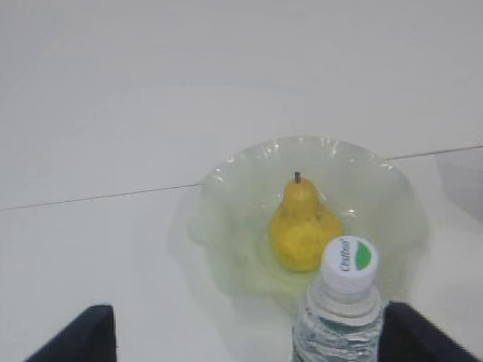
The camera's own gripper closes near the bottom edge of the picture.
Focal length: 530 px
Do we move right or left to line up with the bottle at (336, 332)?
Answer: right
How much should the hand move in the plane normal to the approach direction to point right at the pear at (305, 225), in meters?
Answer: 0.056 m to the right, 0.114 m down
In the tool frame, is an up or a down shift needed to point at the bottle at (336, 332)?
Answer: down
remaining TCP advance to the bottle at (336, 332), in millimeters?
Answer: 183 mm
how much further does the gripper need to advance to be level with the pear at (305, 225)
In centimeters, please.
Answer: 33.6 cm
